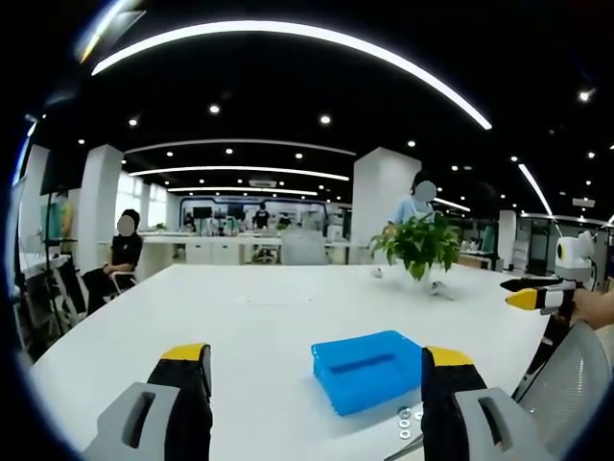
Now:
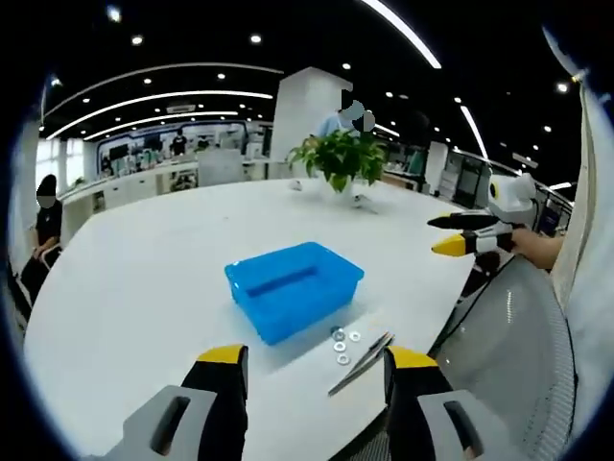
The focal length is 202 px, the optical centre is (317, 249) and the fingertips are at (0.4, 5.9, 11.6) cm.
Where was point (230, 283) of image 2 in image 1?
[314, 360]
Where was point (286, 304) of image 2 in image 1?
[361, 384]
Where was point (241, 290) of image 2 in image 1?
[323, 367]
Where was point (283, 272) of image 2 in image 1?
[364, 355]
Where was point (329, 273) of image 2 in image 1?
[404, 359]
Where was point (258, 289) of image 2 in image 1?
[338, 368]
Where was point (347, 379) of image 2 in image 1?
[405, 450]
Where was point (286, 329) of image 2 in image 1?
[358, 404]
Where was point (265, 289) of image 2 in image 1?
[344, 369]
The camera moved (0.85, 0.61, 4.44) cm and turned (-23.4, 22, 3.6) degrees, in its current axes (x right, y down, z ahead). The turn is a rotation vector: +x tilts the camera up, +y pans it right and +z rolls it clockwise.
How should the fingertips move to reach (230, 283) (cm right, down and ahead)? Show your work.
In image 1: (314, 360)
Lens distortion: too large to triangulate
Depth ≈ 24.6 cm
Right of the camera ≈ -11.4 cm
Down from the camera ≈ 4.4 cm
Offset = (right, down, depth) − fingertips = (-11.4, 4.4, 24.6) − (0.4, 5.9, 11.6) = (-11.8, -1.5, 13.0) cm
Would closing now pinch that exact spot? no
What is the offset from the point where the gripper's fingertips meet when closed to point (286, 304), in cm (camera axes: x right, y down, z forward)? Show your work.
In image 1: (361, 384)
Lens distortion: too large to triangulate
Depth ≈ 28.4 cm
Right of the camera ≈ -4.6 cm
Down from the camera ≈ 8.0 cm
Offset = (right, down, depth) − fingertips = (-4.6, 8.0, 28.4) − (0.4, 5.9, 11.6) = (-5.0, 2.1, 16.8) cm
Would closing now pinch that exact spot? no
